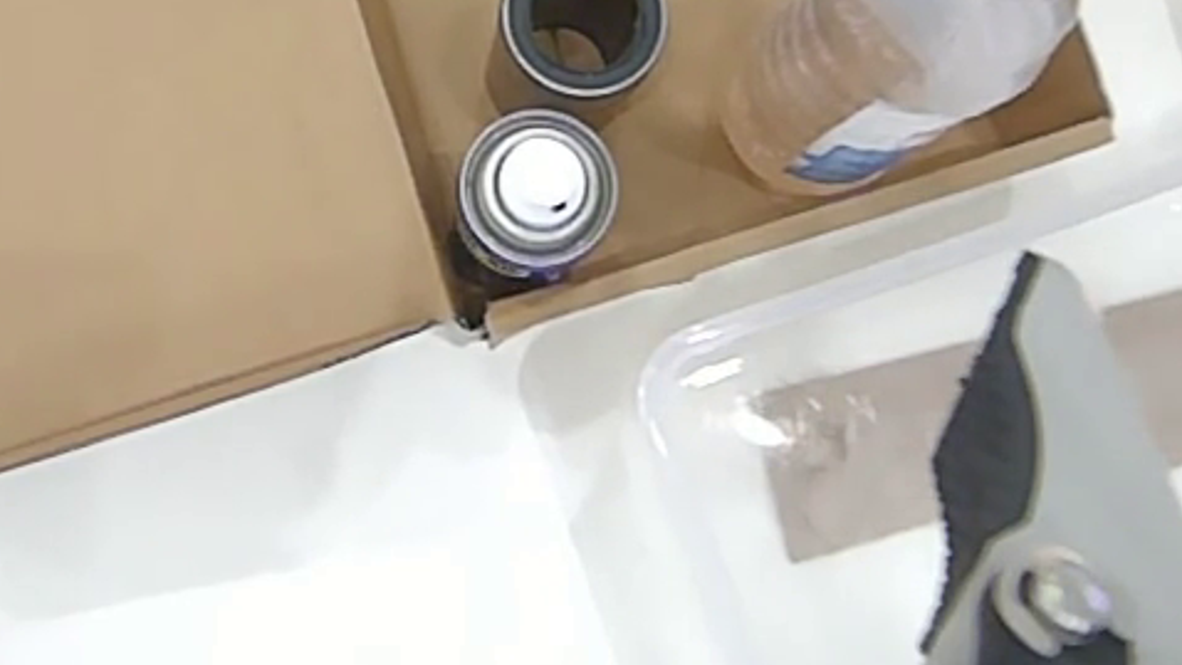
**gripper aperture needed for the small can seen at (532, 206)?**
43 millimeters

